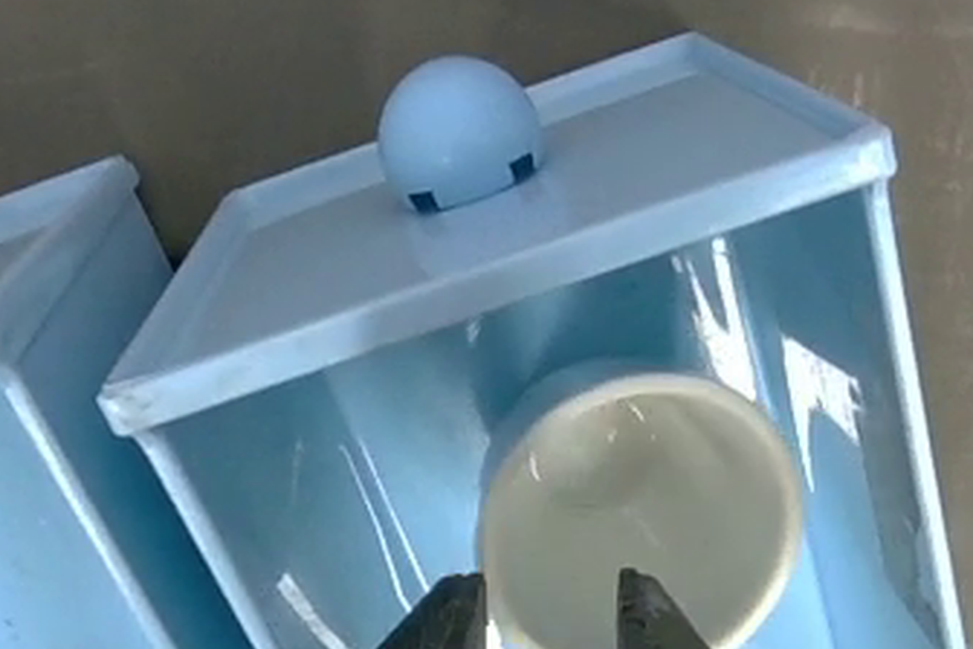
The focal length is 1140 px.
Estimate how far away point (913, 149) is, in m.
0.176
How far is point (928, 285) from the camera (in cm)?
18.6
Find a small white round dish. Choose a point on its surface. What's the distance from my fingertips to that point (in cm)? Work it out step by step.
Where the fingertips would meet: pixel (545, 605), depth ≈ 14.9 cm
Small white round dish: pixel (638, 522), depth ≈ 16.8 cm
Ahead = object depth - fingertip depth = 16.8 - 14.9 = 1.9 cm
Right of the fingertips ≈ 1.4 cm
Down from the fingertips ≈ -1.0 cm
Distance = √(ahead² + right² + down²) = √(1.9² + 1.4² + (-1.0)²) = 2.6 cm
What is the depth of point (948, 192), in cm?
18.0
